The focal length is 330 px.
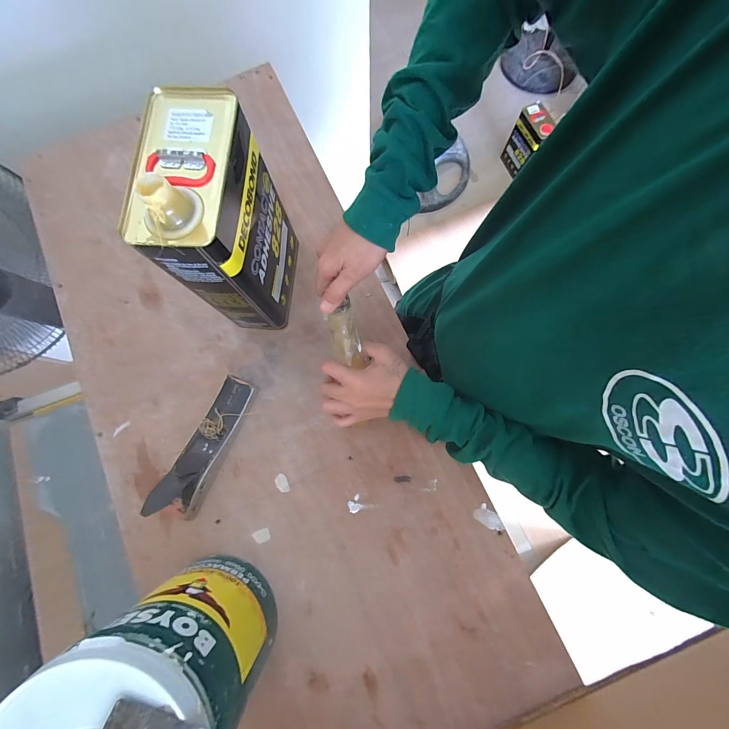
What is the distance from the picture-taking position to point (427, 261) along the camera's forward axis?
4.651 ft

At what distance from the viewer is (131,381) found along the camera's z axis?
0.507 m

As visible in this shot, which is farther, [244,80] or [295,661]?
[244,80]

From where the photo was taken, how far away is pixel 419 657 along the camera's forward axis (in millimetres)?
429

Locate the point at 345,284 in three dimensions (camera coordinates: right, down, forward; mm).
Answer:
(-20, -83, 339)

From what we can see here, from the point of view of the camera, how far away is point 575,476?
33.4cm

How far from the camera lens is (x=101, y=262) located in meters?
0.541

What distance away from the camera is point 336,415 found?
0.421 m

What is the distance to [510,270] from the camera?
10.59 inches

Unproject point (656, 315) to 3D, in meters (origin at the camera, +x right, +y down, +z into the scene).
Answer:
(0.155, -0.026, 0.173)

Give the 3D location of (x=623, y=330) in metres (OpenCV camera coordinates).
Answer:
(0.152, -0.020, 0.192)

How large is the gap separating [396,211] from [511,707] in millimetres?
607

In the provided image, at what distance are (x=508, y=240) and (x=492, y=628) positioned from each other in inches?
19.00

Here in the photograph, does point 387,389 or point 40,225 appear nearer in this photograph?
point 387,389

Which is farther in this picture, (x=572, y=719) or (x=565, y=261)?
(x=572, y=719)

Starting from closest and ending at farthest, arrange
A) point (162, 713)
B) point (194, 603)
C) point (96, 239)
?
point (162, 713), point (194, 603), point (96, 239)

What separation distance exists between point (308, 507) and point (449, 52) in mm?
520

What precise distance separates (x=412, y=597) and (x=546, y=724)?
0.631 feet

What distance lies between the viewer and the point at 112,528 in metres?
0.492

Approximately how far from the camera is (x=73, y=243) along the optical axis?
0.550 metres

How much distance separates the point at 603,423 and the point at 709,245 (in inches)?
5.32

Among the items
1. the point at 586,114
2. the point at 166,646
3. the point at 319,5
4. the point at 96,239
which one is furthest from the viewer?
the point at 319,5

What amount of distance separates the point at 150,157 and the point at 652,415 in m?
0.443
